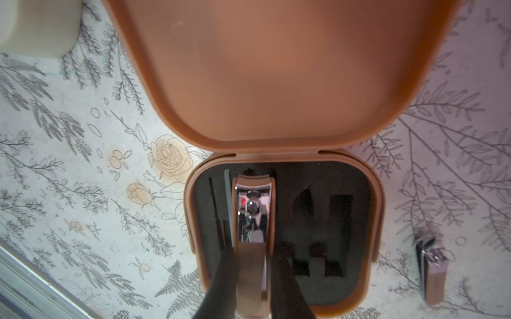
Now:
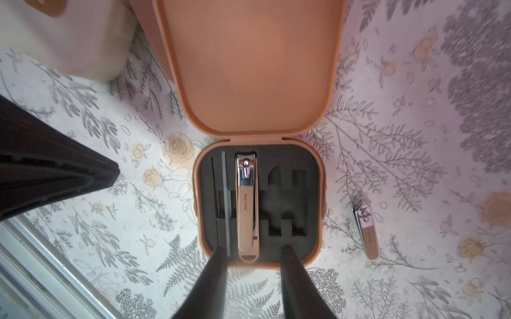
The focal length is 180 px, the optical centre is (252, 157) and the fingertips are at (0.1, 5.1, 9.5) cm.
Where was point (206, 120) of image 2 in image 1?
[198, 126]
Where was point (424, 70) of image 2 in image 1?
out of view
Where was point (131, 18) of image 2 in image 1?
out of view
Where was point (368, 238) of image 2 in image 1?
[434, 284]
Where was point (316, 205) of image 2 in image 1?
[364, 243]
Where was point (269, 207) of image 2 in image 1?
[292, 238]
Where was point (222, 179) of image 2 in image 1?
[227, 206]
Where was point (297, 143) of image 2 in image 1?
[342, 159]
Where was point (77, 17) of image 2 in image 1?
out of view
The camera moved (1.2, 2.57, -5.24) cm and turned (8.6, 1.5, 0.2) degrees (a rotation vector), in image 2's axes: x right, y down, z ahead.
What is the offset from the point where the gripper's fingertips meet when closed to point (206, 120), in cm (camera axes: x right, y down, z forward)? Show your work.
Match in image 1: (198, 126)
Lens distortion: small
Without the rotation = (198, 126) rotated by (-8.6, -1.5, -0.2) degrees = (194, 153)
Parallax in y = 153 - 120 = 33 px
Pixels from centre = 153 - 157 = -4 px
Depth = (focal length * move down - pixels from centre * move ahead) / parallax = (180 * 2.57 - (-4) * (-5.24)) / 33 = (462.6 - 20.96) / 33 = 441.64 / 33 = 13.4 cm
Right of the camera ≈ -3.5 cm
Down from the camera ≈ -2.6 cm
From the fingertips = (right, down, depth) - fingertips = (-3.5, -2.6, 13.4) - (0.1, 5.1, 9.5) = (-3.6, -7.7, 3.9) cm
Would closing now pinch that exact spot? no
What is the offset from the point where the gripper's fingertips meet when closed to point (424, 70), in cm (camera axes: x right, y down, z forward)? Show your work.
Match in image 1: out of view, so can't triangulate
Depth ≈ 14.2 cm
Right of the camera ≈ 13.7 cm
Down from the camera ≈ -6.4 cm
From the fingertips = (right, down, depth) - fingertips = (13.7, -6.4, 14.2) - (0.1, 5.1, 9.5) = (13.6, -11.5, 4.7) cm
Would closing now pinch that exact spot? no
